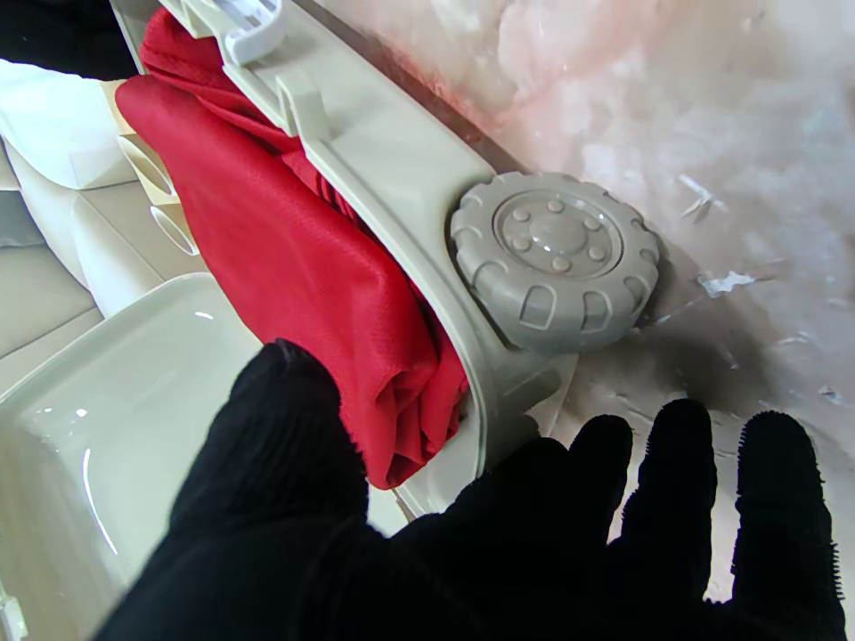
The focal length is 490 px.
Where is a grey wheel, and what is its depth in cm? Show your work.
Location: (555, 246)
Endpoints: (455, 261), (656, 265)
Apparent size = sqrt((656 - 455)^2 + (265 - 261)^2) = 201 px
True size: about 5.1 cm
Distance from the camera = focal length * true size / apparent size = 490 * 5.1 / 201 = 12.4 cm
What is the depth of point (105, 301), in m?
0.562
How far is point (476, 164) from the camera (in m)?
0.136
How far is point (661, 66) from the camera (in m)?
0.116
